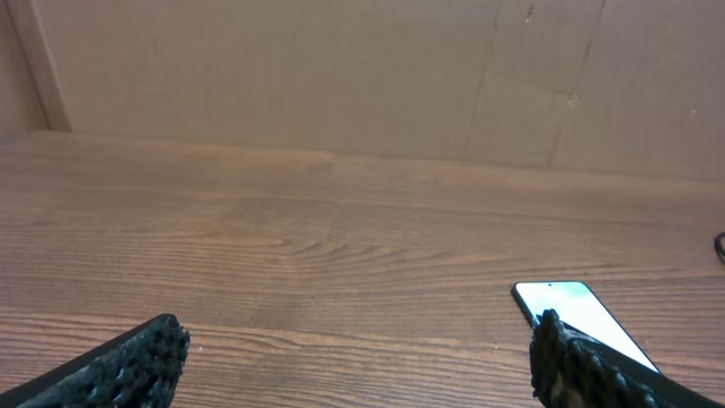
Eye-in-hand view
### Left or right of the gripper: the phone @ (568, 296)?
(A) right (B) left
A

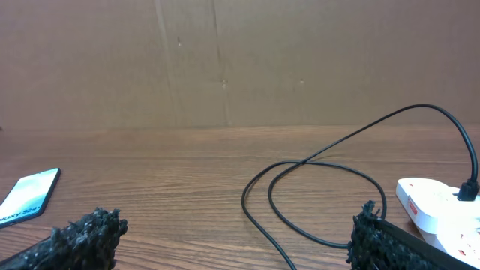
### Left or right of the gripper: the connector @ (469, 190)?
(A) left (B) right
B

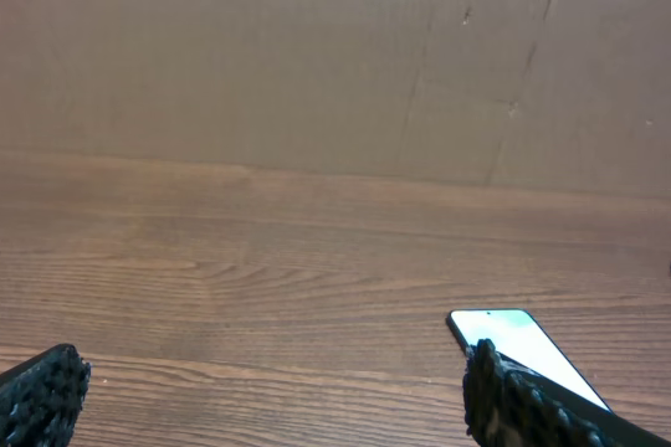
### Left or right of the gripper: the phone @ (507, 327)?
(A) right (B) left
A

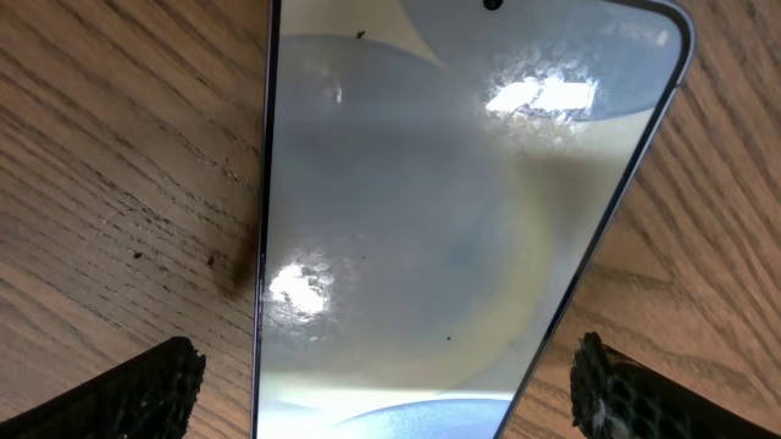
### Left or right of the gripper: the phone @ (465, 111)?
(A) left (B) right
B

